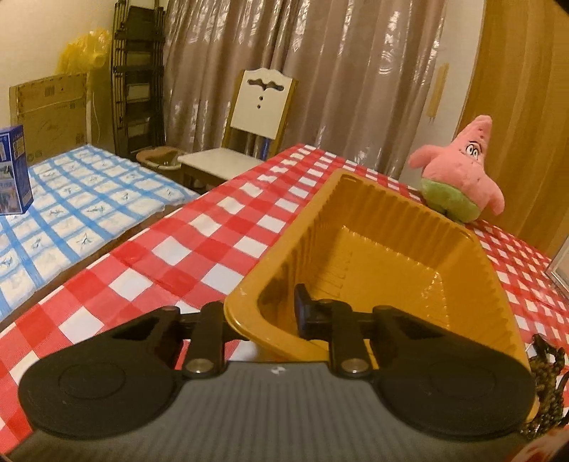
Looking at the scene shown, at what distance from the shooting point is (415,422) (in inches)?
1.43

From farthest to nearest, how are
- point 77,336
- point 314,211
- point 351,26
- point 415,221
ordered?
point 351,26 > point 415,221 > point 314,211 > point 77,336

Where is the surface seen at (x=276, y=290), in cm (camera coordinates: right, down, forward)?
(0.0, 3.6, 14.2)

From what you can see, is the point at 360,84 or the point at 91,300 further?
the point at 360,84

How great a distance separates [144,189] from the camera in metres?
0.849

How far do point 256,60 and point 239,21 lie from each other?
337 mm

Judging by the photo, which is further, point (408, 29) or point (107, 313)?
point (408, 29)

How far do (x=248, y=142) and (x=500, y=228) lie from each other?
56.46 inches

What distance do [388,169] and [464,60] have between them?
92.7 centimetres

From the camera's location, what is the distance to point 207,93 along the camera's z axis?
1610 millimetres

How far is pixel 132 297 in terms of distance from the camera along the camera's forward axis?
0.175 m

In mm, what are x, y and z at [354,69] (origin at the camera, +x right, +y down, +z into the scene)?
(431, -865, 1246)

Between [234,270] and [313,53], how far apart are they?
1490 millimetres

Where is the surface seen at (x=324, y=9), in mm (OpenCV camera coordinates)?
(273, -1241, 1134)

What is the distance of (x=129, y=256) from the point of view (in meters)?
0.209

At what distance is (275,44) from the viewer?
130.3 cm

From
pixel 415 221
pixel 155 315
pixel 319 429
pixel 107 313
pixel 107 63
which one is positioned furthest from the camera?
pixel 107 63

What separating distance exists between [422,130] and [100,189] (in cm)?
131.8

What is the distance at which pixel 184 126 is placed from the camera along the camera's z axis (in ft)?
6.083

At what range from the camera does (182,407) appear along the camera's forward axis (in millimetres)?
44

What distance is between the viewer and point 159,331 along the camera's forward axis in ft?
0.237

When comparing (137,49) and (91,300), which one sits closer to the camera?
(91,300)

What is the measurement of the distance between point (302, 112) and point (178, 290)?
1.464 meters
